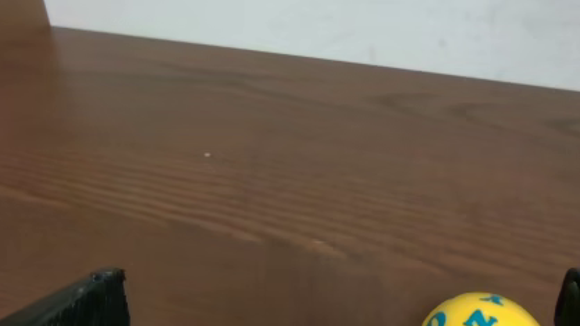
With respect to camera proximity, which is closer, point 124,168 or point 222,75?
point 124,168

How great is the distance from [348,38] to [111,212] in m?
0.369

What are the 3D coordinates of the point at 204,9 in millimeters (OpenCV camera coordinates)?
(-115, -211, 618)

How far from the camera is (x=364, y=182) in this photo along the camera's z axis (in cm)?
39.7

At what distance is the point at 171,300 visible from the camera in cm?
30.1

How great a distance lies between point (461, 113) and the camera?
0.497 metres

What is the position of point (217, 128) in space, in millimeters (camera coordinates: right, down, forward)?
(-73, -36, 468)

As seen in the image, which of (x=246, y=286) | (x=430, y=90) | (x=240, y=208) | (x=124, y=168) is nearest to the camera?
(x=246, y=286)

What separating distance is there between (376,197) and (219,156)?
151mm

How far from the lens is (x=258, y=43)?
62.6 cm

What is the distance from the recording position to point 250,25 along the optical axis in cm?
61.4

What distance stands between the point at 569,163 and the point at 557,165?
0.055 ft

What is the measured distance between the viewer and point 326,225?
0.354m

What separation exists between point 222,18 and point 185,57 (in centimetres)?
7.4

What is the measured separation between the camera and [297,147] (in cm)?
44.0

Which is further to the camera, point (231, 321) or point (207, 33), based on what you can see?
point (207, 33)

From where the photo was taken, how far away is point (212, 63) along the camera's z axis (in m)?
0.600

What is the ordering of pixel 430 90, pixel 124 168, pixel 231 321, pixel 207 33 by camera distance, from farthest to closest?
pixel 207 33
pixel 430 90
pixel 124 168
pixel 231 321

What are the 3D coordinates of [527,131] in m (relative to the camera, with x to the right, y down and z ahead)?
(0.260, -0.034, 0.467)

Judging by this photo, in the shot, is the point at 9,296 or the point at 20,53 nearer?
the point at 9,296

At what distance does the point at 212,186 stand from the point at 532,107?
381 millimetres

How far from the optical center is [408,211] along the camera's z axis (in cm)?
36.6

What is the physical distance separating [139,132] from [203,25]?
23.7 centimetres
